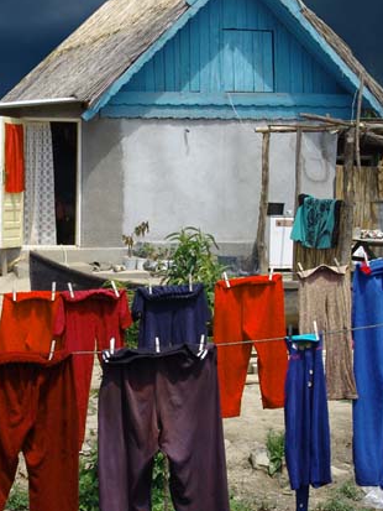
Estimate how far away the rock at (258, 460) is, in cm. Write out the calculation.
Opposite edges: (259, 447), (259, 471)
Real size ≈ 20.9 cm
Apparent size = 471 - 447 = 24 px
Focal length ≈ 1020 px
Distance = focal length × real size / apparent size = 1020 × 20.9 / 24 = 888.2 cm
